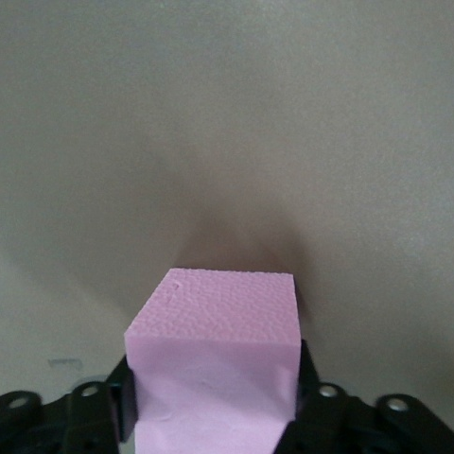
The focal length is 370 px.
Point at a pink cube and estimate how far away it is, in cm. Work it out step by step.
Position in the image: (214, 340)
Edges: (128, 361), (298, 361)
Span in the image = 298 - 128 = 170 px
Physical span ≈ 5.7 cm
Distance = focal length * physical span / span in the image = 370 * 5.7 / 170 = 12.4 cm
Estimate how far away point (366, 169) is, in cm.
15.6
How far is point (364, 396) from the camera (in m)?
0.18
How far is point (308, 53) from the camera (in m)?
0.15
